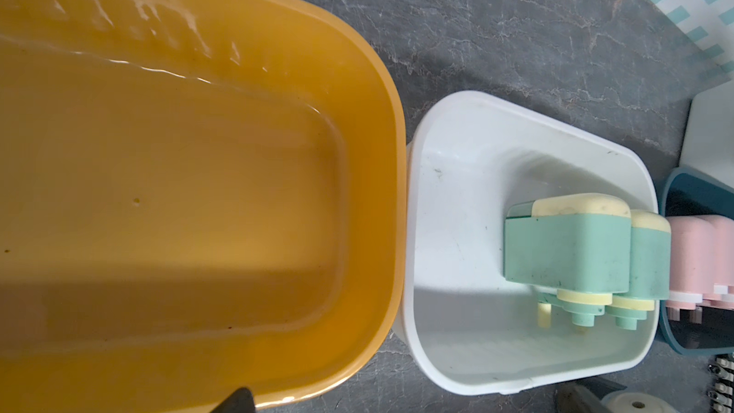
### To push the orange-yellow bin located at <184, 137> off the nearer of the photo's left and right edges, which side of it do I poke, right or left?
right

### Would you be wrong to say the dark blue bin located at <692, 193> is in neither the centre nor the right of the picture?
yes

